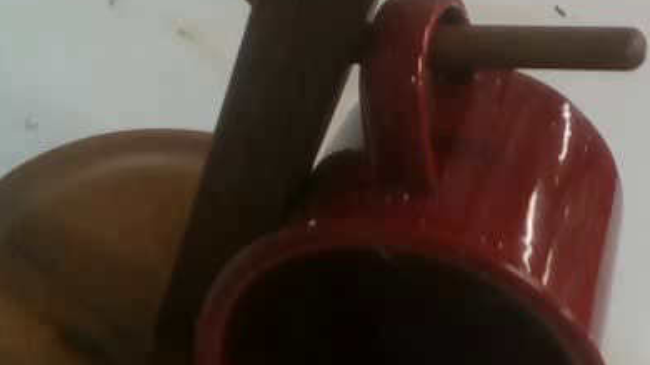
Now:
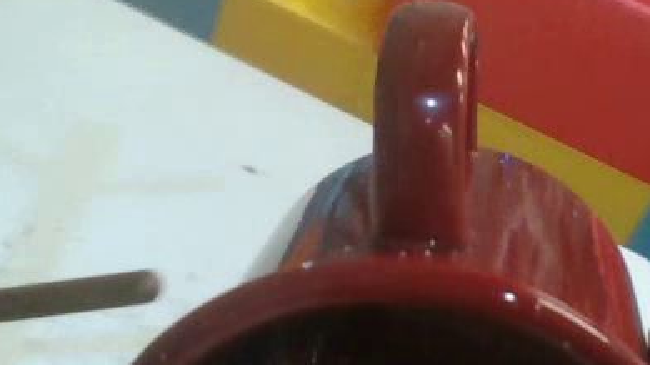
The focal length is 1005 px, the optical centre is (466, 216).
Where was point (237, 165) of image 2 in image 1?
[551, 5]
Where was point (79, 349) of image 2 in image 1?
hidden
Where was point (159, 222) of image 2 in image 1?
hidden
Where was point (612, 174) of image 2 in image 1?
out of view
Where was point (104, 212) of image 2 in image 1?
hidden
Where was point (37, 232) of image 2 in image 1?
hidden
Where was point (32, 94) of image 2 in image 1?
out of view
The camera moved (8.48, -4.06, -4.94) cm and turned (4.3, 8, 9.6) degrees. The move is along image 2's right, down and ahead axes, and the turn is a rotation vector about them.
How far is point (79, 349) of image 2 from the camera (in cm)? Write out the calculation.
In image 1: hidden, so can't triangulate
Depth by eye ≈ 45.3 cm
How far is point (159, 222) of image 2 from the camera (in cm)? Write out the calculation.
In image 1: hidden, so can't triangulate
Depth by eye ≈ 52.9 cm
